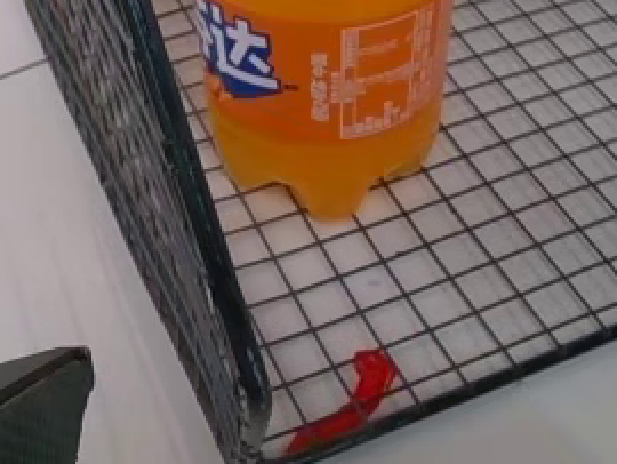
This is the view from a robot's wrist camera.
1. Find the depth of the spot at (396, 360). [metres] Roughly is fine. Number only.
0.22
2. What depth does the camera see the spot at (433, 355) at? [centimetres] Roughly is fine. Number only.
22
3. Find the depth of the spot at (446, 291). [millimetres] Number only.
234
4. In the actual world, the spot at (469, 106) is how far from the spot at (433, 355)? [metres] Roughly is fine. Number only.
0.09
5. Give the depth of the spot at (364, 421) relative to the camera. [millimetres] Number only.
205
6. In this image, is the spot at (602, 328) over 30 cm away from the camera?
No.
